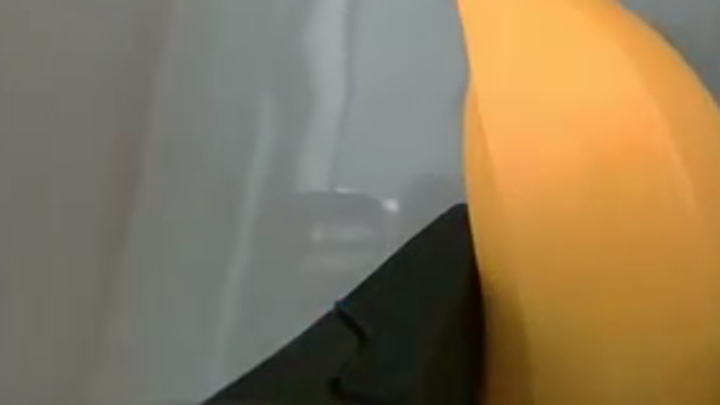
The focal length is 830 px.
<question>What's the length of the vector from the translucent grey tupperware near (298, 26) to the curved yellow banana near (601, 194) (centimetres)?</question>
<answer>The distance is about 7.3 cm.</answer>
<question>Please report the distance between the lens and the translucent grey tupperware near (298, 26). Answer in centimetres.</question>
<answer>Around 14.0 cm.</answer>
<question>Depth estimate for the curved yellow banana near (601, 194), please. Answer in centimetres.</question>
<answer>The curved yellow banana near (601, 194) sits about 8.3 cm away.</answer>
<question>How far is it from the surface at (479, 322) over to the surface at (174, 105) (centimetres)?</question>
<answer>Just about 8.0 cm.</answer>
